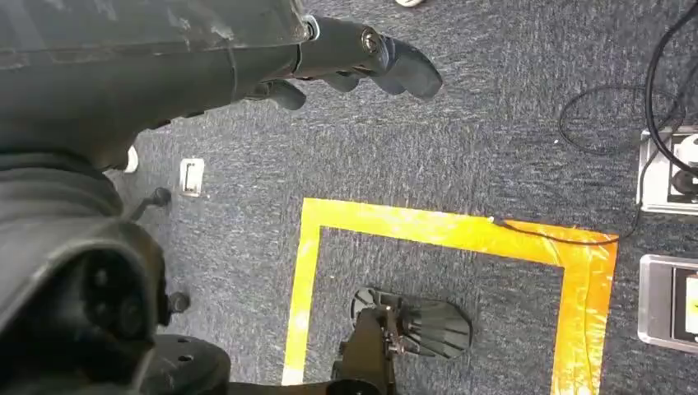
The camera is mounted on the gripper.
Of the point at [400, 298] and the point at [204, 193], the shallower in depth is the point at [400, 298].
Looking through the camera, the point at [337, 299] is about 80.6cm away.
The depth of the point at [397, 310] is 70.8cm.
